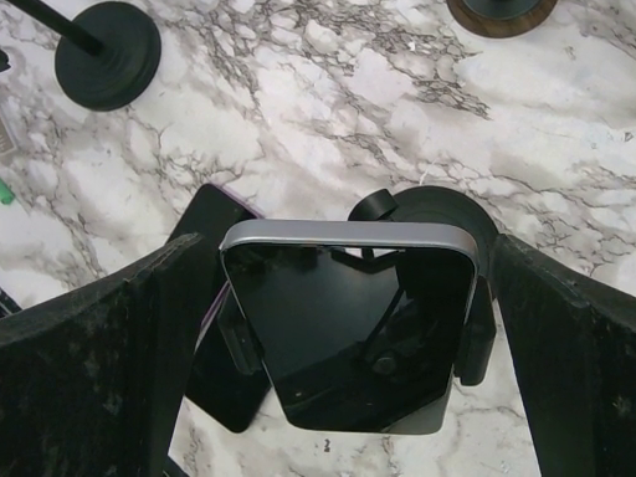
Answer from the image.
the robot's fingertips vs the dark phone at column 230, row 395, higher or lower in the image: Higher.
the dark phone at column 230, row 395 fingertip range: 30 cm.
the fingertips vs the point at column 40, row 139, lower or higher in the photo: Lower.
